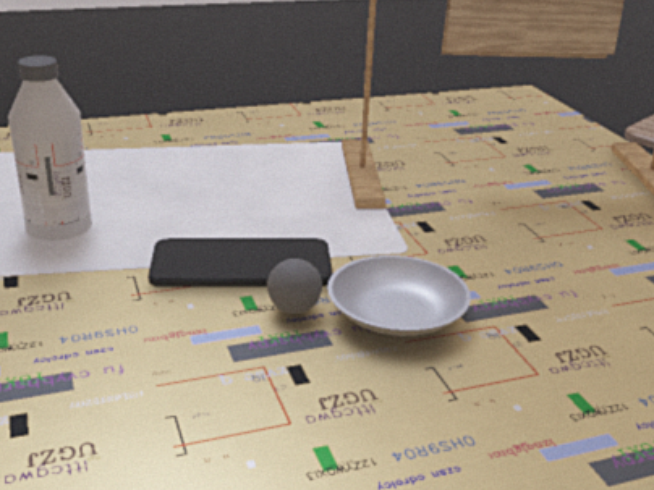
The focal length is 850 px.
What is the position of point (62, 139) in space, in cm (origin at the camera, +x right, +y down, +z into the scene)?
(-22.2, -8.8, 71.3)

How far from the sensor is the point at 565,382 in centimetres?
59.7

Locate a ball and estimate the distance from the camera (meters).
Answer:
(293, 287), 0.635 meters

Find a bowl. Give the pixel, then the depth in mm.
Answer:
(399, 295), 685 mm

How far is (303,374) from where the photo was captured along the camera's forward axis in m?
0.59

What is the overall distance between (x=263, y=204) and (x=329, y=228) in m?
0.08

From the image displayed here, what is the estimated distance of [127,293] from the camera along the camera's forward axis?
2.227ft

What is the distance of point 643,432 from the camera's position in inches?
21.74

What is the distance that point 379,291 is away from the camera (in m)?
0.69

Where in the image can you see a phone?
(232,261)

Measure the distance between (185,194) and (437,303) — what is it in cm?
30.1

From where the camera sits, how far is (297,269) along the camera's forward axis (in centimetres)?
64.1

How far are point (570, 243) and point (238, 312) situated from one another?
1.066 ft

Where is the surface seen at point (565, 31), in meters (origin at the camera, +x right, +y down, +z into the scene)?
(0.233, -0.209, 0.831)

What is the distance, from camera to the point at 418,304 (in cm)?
67.3

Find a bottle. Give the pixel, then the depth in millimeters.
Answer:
[49,154], 712 millimeters

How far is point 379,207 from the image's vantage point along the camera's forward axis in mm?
828
